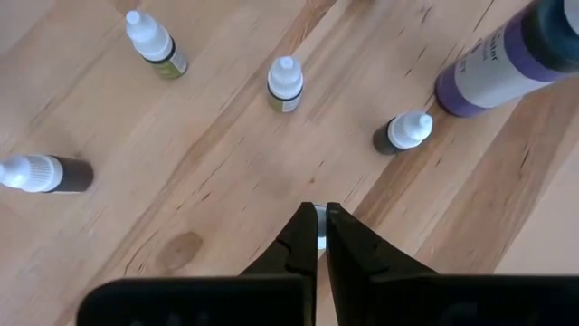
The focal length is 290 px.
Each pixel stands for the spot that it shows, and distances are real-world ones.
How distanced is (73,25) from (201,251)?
0.156 metres

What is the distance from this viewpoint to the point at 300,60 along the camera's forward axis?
0.593ft

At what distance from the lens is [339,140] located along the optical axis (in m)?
0.176

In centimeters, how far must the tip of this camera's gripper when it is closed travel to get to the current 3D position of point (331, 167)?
6.8

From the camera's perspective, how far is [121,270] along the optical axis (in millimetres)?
162

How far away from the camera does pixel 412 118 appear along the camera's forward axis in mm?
136

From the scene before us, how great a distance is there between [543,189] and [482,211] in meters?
0.042

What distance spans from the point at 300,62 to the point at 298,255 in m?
0.141

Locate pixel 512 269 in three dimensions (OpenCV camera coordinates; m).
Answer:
(0.130, 0.063, 0.173)

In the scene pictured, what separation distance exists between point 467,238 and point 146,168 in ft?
0.634

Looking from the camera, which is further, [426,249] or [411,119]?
[426,249]

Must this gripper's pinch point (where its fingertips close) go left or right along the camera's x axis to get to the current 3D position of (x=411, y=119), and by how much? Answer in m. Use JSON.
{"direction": "right", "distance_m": 0.044}

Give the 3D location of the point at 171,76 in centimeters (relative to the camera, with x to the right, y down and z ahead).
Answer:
(-7.2, -5.1, 17.1)

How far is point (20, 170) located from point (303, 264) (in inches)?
5.32

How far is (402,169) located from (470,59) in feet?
0.224

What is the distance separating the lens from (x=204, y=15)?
0.592 feet

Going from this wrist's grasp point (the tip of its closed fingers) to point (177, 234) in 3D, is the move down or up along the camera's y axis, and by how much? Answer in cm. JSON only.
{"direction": "down", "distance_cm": 2.2}

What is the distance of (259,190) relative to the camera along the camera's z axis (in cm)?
17.1

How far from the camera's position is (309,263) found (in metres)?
0.063

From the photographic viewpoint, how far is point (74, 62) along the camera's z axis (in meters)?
0.173

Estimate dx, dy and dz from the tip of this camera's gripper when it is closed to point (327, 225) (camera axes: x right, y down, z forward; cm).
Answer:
(0.0, 0.0, -1.9)

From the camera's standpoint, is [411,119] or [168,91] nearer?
[411,119]

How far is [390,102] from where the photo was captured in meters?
0.181

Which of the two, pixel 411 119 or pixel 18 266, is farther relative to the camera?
pixel 18 266

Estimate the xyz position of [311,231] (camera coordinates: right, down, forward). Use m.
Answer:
(0.005, 0.018, 0.080)
